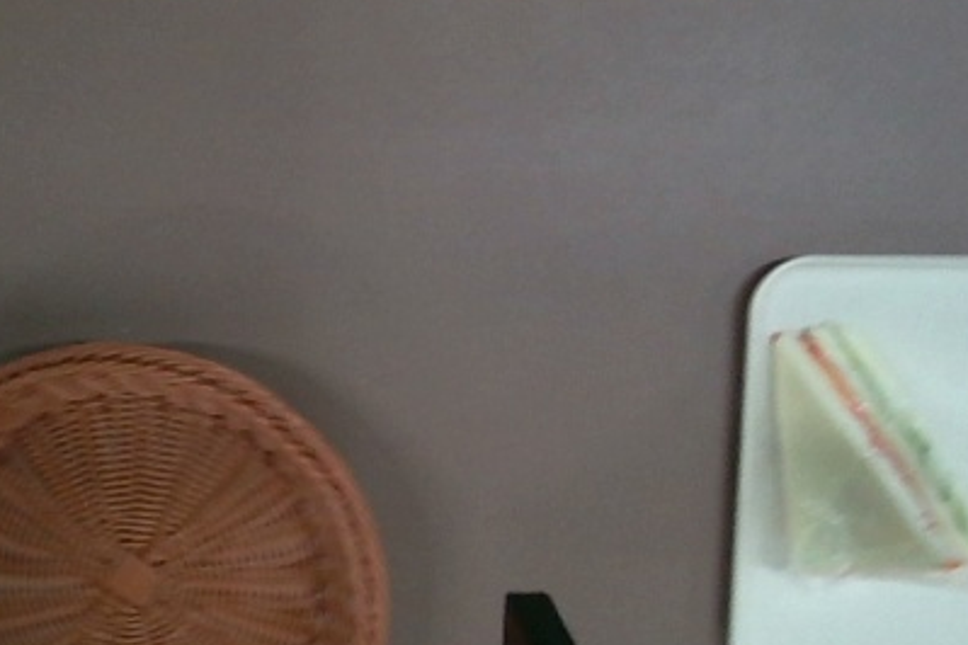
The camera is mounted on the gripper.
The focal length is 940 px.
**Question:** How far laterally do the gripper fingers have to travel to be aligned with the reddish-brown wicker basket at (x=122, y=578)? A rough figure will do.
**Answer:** 13 centimeters left.

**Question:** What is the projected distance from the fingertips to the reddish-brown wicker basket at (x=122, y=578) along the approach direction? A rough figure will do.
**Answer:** 37 centimeters.

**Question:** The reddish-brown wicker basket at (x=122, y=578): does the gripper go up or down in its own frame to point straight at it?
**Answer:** Down.

